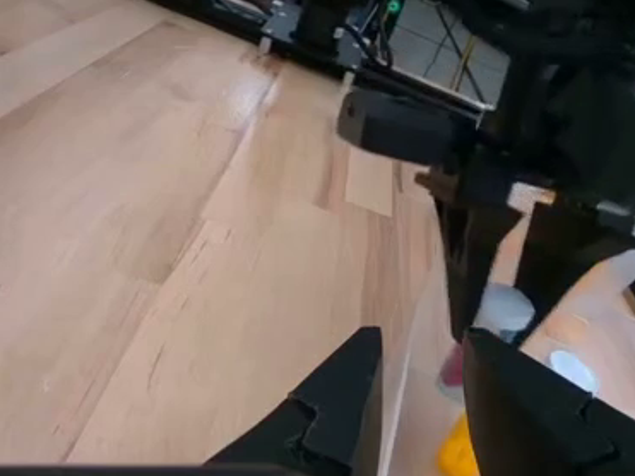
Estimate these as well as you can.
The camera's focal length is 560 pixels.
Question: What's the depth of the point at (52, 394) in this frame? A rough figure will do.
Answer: 23 centimetres

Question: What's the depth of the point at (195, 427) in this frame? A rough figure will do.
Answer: 24 centimetres

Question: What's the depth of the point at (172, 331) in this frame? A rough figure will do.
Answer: 28 centimetres

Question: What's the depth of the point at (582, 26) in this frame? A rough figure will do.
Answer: 20 centimetres

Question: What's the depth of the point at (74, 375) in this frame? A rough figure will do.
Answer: 24 centimetres

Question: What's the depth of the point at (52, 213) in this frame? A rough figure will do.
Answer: 32 centimetres

